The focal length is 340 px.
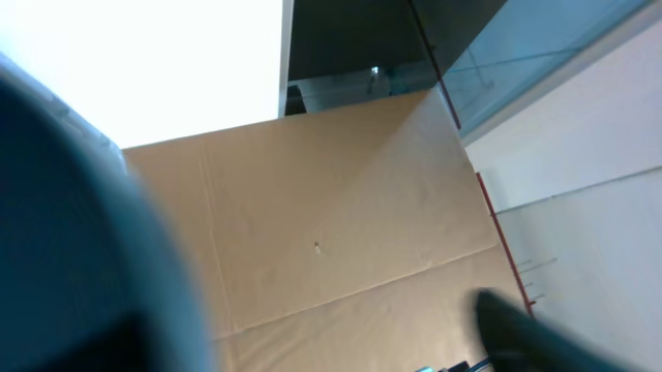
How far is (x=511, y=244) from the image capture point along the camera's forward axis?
109.47 inches

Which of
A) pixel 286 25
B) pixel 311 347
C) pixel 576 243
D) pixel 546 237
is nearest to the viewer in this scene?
pixel 286 25

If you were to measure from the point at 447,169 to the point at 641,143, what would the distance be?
147.4cm

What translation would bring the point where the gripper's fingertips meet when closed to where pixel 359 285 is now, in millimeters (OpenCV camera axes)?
(54, 168, 589)

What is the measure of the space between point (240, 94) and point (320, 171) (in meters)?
0.23

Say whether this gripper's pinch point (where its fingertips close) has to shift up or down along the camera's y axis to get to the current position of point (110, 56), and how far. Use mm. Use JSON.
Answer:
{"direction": "up", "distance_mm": 204}

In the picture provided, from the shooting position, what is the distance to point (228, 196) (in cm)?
68.5

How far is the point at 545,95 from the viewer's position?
1144 millimetres

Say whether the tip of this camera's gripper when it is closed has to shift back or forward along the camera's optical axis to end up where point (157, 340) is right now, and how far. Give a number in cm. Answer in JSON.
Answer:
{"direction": "back", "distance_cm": 2.1}

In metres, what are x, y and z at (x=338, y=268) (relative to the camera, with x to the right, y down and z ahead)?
(0.011, 0.167, 0.686)

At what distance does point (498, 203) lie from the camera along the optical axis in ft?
9.09

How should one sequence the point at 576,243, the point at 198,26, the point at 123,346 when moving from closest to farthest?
the point at 123,346 → the point at 198,26 → the point at 576,243

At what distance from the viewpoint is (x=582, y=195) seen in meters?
2.18

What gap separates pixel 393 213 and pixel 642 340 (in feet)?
7.99

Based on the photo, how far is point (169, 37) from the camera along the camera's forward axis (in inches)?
17.23

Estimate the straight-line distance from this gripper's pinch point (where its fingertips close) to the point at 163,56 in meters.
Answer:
0.49

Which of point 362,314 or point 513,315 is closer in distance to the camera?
point 513,315

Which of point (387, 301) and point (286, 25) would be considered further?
point (387, 301)

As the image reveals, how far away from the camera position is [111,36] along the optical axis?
15.88 inches

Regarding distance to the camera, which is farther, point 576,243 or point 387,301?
point 576,243

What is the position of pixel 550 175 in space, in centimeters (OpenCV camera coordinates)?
(140.2, -7.3, 215.2)

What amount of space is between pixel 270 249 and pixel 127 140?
35.2 cm

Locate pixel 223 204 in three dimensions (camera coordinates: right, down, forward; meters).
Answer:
(-0.222, 0.036, 0.680)

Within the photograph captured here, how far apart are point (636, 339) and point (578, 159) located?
4.148 ft

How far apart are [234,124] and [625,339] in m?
2.82

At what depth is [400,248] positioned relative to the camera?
2.343 feet

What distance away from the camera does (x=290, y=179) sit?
2.347 feet
